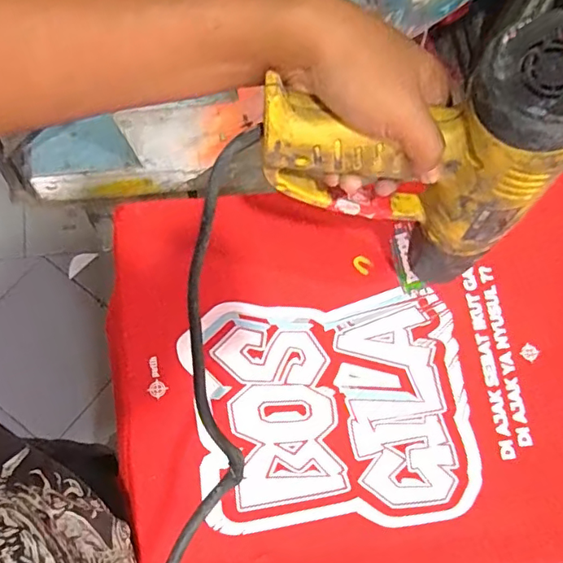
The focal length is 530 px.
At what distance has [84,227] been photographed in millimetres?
1565

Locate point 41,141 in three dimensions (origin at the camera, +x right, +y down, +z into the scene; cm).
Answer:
(-66.9, -35.9, 153.0)

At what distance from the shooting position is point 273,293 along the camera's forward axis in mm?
544

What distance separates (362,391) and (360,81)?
0.290 metres

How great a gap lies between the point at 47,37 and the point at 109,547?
0.319 meters

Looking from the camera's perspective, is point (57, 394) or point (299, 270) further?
point (57, 394)

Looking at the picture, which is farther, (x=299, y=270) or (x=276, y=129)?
(x=299, y=270)

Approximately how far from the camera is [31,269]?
1.505 m

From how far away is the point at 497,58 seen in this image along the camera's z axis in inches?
12.37

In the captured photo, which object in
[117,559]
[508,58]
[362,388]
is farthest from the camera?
[362,388]

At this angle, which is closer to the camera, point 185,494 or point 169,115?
point 185,494

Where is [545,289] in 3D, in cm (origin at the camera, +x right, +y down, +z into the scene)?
(27.5, 1.9, 59.2)

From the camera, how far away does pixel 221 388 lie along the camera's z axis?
1.611 ft

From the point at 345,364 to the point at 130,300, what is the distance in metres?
0.222

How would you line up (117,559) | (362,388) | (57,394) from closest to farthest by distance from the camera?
(117,559) → (362,388) → (57,394)

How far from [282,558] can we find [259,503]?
0.053 meters

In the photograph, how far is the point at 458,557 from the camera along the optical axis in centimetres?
44.5

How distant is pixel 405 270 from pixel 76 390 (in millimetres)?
1057

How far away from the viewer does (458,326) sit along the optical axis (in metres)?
0.548

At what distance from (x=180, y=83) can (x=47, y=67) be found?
7.0cm

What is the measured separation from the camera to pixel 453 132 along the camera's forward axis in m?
0.346

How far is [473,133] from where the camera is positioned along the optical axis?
13.06 inches

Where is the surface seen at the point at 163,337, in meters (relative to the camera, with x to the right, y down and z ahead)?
(-0.117, 0.059, 0.505)
